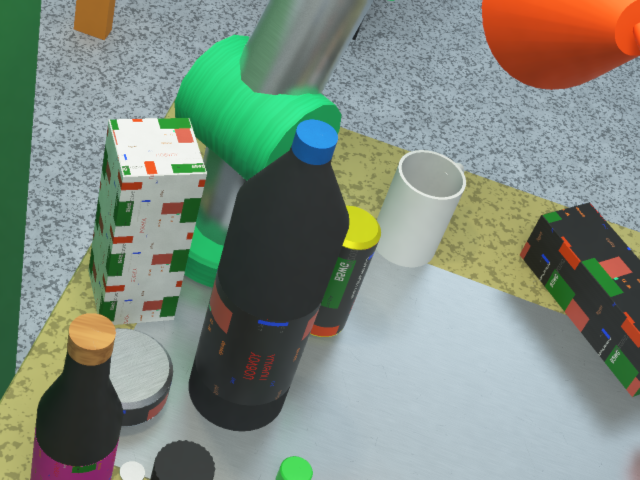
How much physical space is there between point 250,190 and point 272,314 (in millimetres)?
102

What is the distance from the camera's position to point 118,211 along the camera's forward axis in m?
0.902

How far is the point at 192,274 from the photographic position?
106.2 centimetres

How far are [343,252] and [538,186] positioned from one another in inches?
67.65

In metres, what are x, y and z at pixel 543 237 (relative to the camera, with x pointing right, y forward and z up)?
(0.235, 1.166, 0.003)

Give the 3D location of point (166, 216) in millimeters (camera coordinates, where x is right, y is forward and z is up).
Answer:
(-128, 923, 20)

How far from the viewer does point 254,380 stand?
2.996 feet

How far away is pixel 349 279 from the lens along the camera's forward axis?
99.8 cm

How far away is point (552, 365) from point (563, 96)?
6.218ft

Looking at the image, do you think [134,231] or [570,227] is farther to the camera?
[570,227]

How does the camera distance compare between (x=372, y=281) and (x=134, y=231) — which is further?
(x=372, y=281)

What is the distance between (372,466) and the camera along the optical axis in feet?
3.198

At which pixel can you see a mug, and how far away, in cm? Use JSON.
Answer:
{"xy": [416, 211], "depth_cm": 109.8}

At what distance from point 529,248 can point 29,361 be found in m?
0.537

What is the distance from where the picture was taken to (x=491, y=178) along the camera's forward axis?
259.1cm

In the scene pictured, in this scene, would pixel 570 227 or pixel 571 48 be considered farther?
pixel 570 227

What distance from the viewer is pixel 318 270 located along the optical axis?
0.827 m

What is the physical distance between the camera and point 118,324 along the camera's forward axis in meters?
1.013
